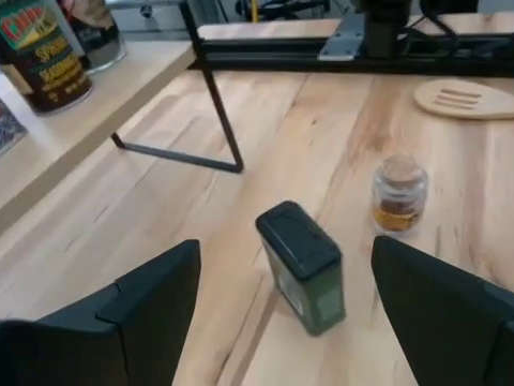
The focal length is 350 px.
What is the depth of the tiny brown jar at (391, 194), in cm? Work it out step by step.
True size: about 3.9 cm
Edges: (372, 193), (425, 198)
Size in pixels = sqrt((425 - 372)^2 + (198 - 193)^2) = 53 px
Distance from the camera = focal length * true size / size in pixels = 350 * 3.9 / 53 = 25.8 cm
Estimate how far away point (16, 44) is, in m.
0.217
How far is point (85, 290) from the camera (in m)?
0.321
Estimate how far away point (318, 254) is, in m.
0.198
